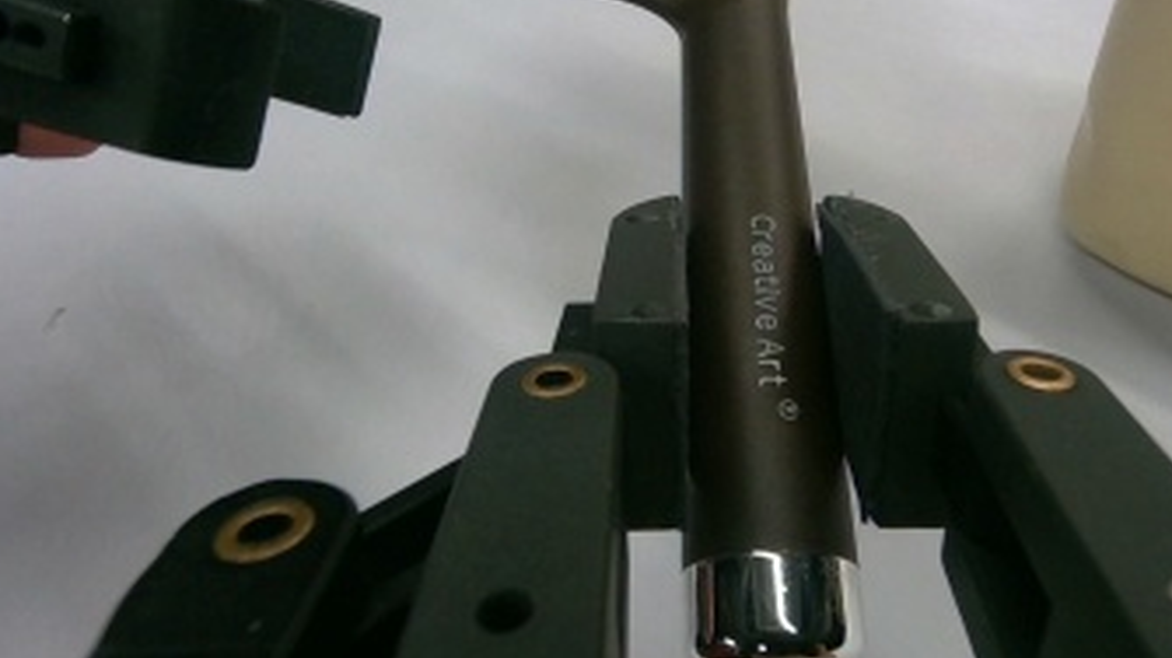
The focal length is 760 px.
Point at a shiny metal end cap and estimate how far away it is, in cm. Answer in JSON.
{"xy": [774, 607], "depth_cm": 7.5}
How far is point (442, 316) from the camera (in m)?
0.22
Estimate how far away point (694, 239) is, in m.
0.10
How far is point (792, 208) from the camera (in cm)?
9.6
